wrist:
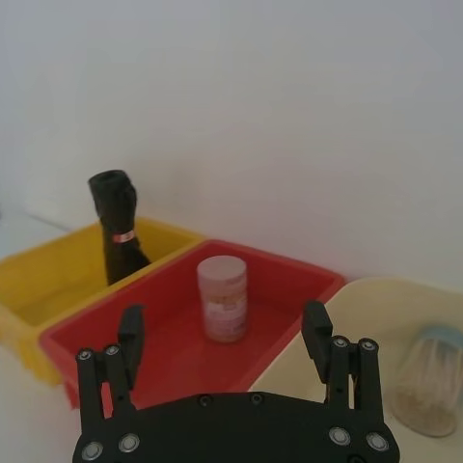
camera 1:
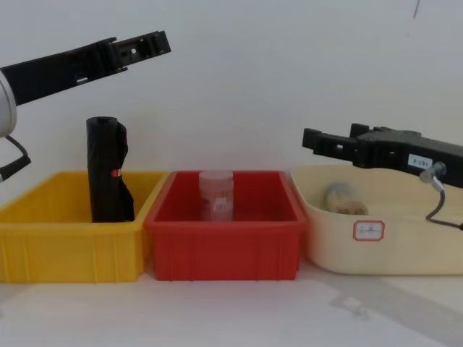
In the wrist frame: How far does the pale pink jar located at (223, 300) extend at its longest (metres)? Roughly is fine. 0.09 m
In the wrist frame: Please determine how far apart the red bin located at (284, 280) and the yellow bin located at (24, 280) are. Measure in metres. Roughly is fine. 0.32 m
